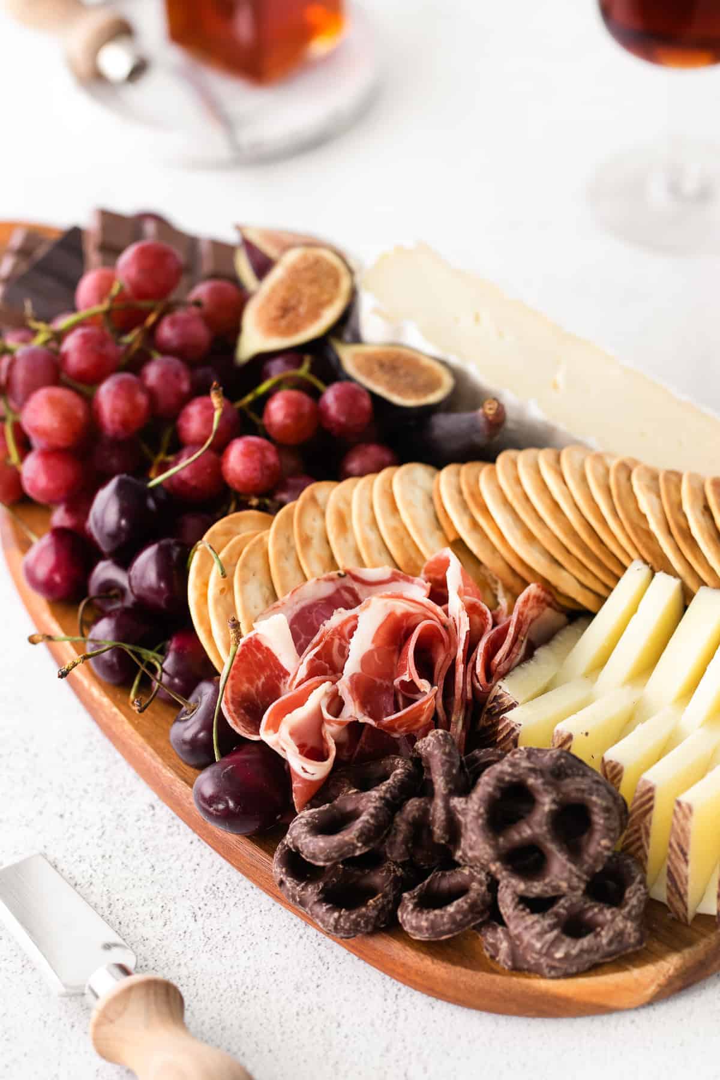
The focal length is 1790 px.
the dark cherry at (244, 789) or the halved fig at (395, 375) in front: dark cherry
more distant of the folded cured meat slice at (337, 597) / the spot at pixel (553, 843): folded cured meat slice at (337, 597)
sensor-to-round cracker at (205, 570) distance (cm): 52
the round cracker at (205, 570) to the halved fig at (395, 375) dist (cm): 10
